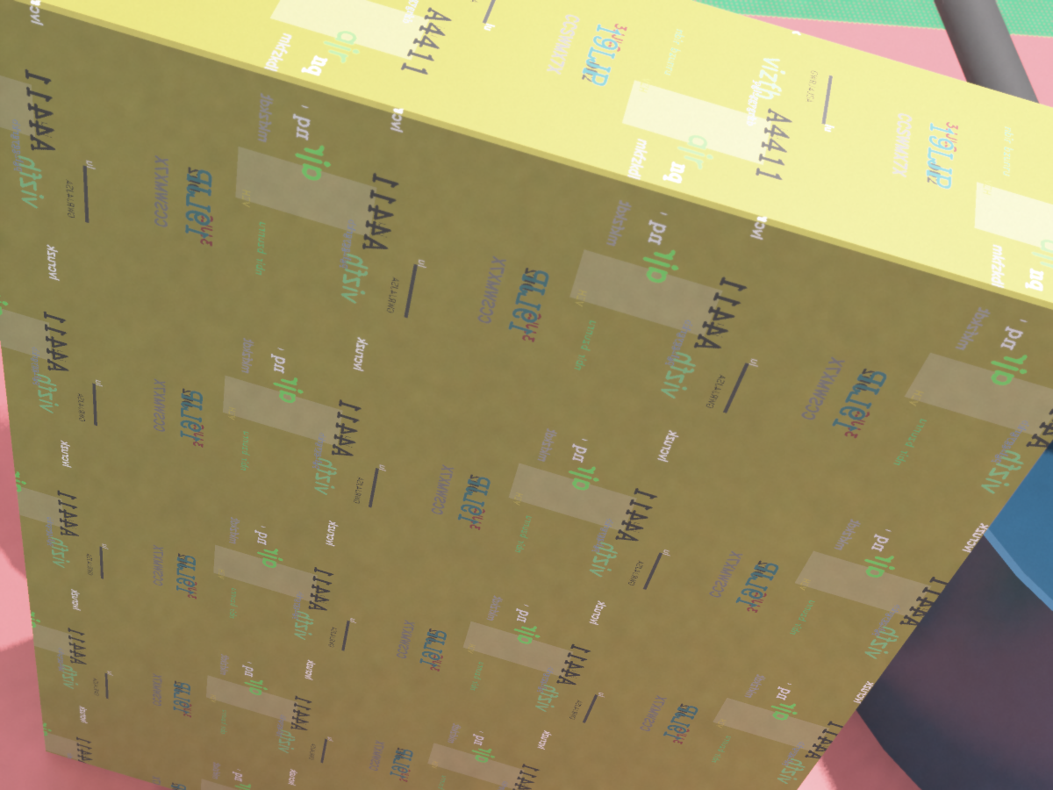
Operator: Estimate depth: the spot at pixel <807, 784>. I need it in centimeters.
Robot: Approximately 53.1 centimeters.
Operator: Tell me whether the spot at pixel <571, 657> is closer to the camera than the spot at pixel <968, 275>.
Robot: No.
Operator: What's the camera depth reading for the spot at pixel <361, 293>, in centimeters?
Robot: Approximately 30.2 centimeters.
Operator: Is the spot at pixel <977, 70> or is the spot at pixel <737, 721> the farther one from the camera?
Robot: The spot at pixel <977, 70>.
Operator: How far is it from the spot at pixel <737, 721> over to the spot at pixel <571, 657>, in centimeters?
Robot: Approximately 4.5 centimeters.
